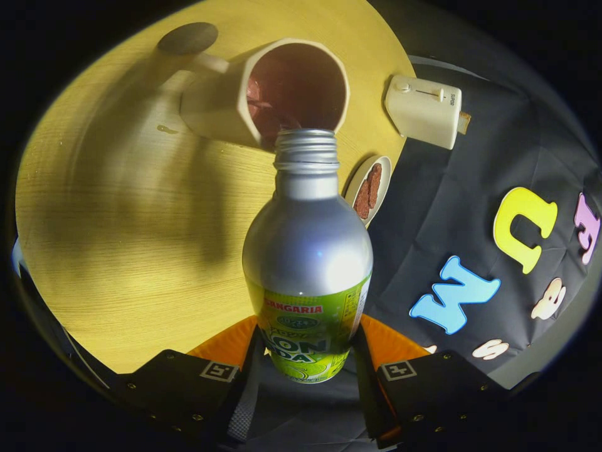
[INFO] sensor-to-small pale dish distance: 47 centimetres
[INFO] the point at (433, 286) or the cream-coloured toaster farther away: The point at (433, 286)
